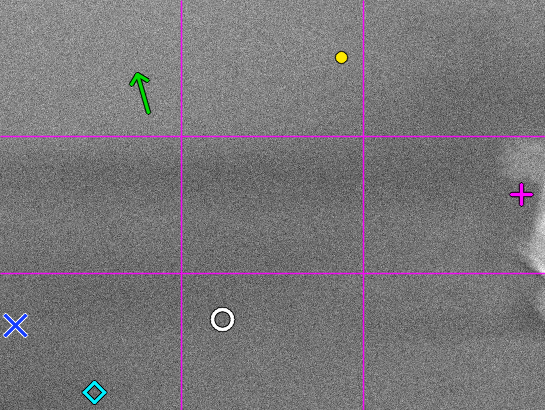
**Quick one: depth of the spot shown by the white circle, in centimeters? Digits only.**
58.3

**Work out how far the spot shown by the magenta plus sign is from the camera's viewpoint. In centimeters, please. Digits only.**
60.8

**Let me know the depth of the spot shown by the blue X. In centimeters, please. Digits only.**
54.8

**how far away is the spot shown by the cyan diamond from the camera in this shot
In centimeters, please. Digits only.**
57.8

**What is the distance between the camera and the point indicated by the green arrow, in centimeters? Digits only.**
51.7

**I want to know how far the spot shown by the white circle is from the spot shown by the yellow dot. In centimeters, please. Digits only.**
22.7

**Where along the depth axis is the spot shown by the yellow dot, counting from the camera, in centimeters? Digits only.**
54.6

